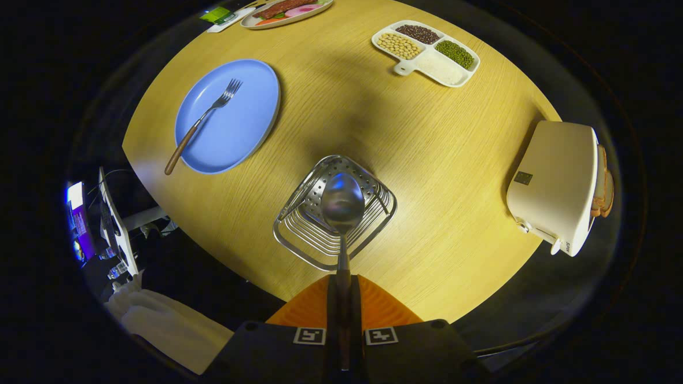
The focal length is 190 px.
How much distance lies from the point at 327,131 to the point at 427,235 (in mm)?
213

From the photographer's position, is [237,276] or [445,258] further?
[237,276]

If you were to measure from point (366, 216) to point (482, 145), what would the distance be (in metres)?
0.21

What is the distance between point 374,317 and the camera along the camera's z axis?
0.251ft

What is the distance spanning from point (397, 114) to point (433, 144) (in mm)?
65

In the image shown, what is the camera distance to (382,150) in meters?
0.23

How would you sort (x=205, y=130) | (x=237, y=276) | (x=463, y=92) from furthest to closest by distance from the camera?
(x=237, y=276), (x=205, y=130), (x=463, y=92)

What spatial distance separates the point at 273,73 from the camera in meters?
0.20

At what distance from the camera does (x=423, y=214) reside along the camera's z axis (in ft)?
0.79

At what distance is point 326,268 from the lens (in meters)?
0.25

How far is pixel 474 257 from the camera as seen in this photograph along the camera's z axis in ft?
0.81

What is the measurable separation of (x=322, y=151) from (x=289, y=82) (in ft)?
0.44

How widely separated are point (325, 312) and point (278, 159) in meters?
0.22

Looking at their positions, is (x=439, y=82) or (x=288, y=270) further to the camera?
(x=288, y=270)

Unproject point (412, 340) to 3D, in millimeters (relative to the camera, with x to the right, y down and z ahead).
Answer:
(28, 67, 48)

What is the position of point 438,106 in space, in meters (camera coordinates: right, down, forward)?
(0.132, -0.139, 0.214)

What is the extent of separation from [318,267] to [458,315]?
1.175ft

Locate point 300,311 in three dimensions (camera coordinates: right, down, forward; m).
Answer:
(-0.023, 0.074, 0.082)

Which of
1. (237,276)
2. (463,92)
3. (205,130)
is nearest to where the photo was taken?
(463,92)

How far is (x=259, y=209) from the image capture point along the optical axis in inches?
10.26

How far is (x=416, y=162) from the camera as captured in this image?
23.0 centimetres

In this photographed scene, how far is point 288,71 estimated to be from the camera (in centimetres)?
21.9

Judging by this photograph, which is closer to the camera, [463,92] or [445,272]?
[463,92]
